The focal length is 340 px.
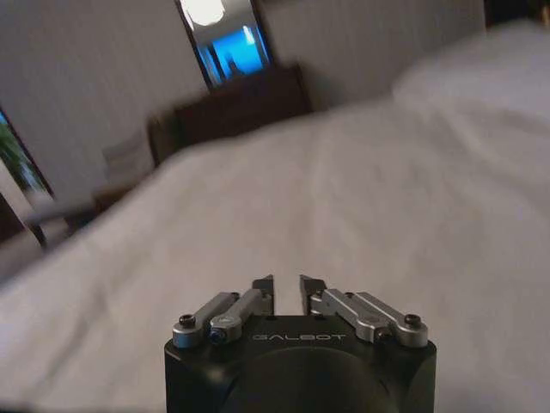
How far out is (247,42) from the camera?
2980 mm

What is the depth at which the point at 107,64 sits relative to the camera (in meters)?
3.23

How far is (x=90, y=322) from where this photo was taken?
0.45 m

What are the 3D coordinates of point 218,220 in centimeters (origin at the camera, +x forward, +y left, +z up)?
(63.0, 9.8, -2.1)

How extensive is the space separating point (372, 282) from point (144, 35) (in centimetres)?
344.4

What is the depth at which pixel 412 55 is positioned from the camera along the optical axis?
2866 millimetres

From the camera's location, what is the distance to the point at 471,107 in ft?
2.41

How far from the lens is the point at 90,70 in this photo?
3264 millimetres

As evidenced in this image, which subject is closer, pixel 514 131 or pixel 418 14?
pixel 514 131

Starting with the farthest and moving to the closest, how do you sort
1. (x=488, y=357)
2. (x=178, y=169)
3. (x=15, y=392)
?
(x=178, y=169), (x=15, y=392), (x=488, y=357)

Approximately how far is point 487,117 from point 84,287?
799mm

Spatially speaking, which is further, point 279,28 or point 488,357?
point 279,28

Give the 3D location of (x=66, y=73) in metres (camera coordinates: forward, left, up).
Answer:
(3.304, 2.028, 1.346)

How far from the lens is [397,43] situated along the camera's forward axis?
2846mm

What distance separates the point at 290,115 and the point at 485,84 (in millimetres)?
2138

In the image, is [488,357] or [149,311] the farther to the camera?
[149,311]

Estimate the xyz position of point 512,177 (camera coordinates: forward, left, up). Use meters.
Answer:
(0.448, -0.324, 0.042)

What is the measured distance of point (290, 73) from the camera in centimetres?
262.1

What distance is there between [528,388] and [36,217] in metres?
3.86

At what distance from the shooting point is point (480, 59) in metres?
1.03

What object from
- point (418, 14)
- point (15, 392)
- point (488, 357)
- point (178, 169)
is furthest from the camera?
point (418, 14)

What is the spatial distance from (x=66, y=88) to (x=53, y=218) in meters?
1.32

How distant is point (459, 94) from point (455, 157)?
0.34 m
